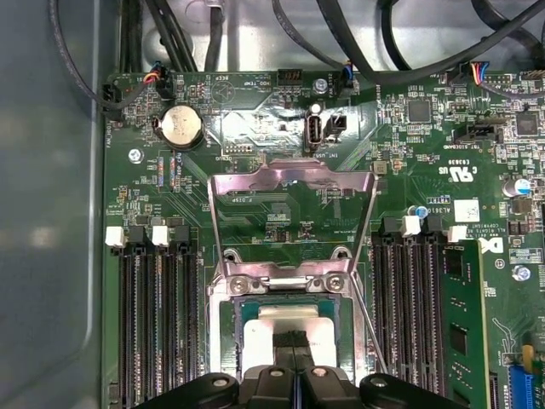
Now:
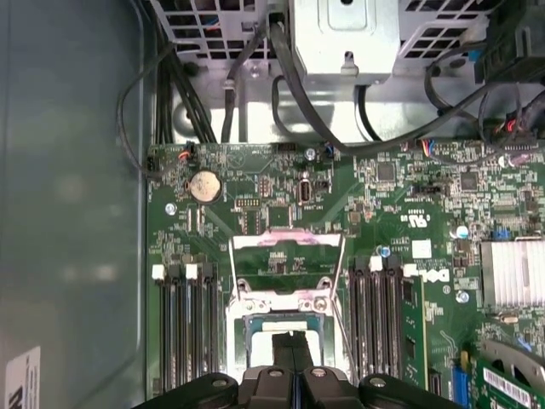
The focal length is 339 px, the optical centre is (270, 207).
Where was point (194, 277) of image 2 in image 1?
[164, 243]
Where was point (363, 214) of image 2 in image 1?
[390, 164]
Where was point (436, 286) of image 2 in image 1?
[486, 259]
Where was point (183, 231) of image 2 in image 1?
[153, 186]
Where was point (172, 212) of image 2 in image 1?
[137, 161]
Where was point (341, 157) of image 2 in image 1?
[360, 90]
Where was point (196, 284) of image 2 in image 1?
[167, 254]
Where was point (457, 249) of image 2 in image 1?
[513, 210]
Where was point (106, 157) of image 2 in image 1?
[29, 59]
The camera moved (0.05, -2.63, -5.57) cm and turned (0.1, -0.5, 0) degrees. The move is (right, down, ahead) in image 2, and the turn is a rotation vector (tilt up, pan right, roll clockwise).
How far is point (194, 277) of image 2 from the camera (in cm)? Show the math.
Same point in image 1: (164, 243)
Lens distortion: small
Without the rotation = (164, 243) rotated by (-0.1, 0.5, 0) degrees = (167, 244)
Parallax in y = 244 - 277 = -33 px
Pixels from centre = 244 - 207 = 37 px
Depth = (focal length · move down - pixels from centre · move ahead) / parallax = (339 · (-2.63) - 37 · (-5.57)) / (-33) = (-891.57 - (-206.09)) / (-33) = -685.48 / (-33) = 20.8 cm
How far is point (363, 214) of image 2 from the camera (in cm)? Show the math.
Same point in image 1: (390, 164)
Lens distortion: small
Without the rotation = (390, 164) rotated by (-0.1, 0.5, 0) degrees = (393, 164)
Parallax in y = 164 - 214 = -50 px
Pixels from centre = 164 - 207 = -43 px
Depth = (focal length · move down - pixels from centre · move ahead) / parallax = (339 · (-2.63) - (-43) · (-5.57)) / (-50) = (-891.57 - 239.51) / (-50) = -1131.08 / (-50) = 22.6 cm
